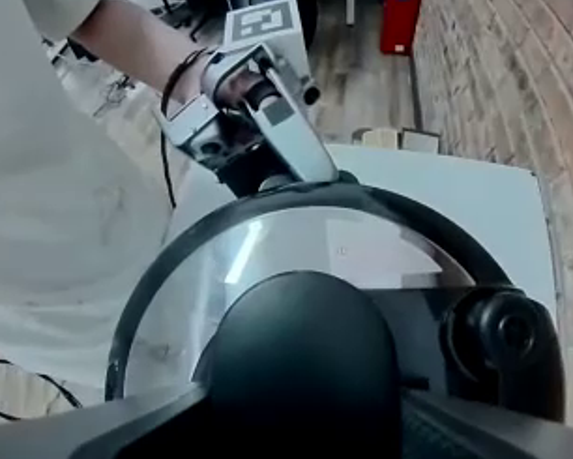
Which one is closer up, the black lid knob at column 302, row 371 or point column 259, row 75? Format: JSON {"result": "black lid knob at column 302, row 371"}
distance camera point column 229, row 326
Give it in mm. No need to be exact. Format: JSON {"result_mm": 98}
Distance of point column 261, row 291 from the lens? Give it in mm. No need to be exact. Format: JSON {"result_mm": 101}
